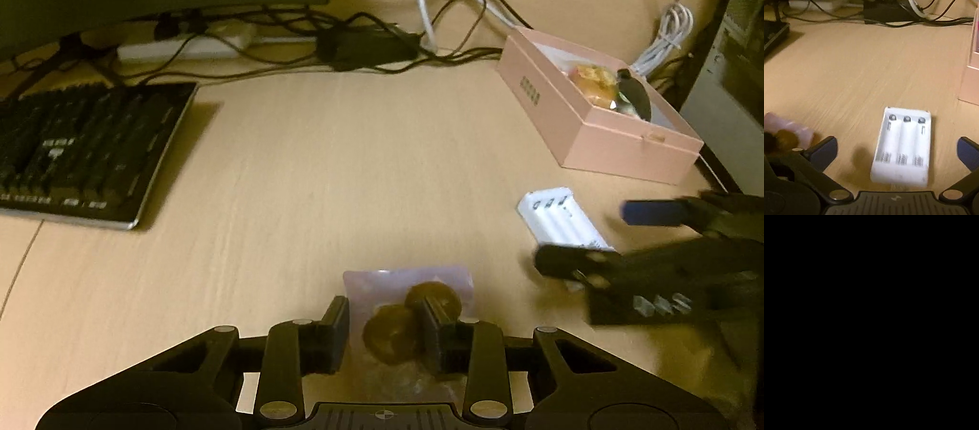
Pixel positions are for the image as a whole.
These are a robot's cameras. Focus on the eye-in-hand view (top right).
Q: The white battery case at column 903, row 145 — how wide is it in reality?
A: 4.8cm
